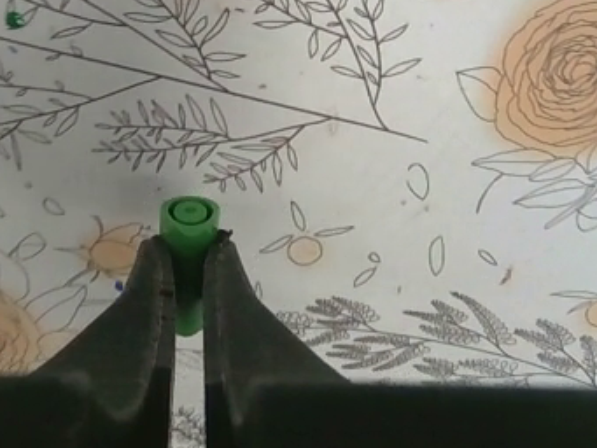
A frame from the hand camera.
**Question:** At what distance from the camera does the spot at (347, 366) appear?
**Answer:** around 20.9 centimetres

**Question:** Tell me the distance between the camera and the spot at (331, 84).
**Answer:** around 15.5 centimetres

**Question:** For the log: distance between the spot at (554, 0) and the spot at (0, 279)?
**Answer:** around 14.8 centimetres

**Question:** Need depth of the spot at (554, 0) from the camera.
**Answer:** around 15.0 centimetres

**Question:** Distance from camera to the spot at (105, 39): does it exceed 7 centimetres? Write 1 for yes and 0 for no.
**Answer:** 1

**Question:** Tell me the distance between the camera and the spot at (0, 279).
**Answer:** around 17.5 centimetres

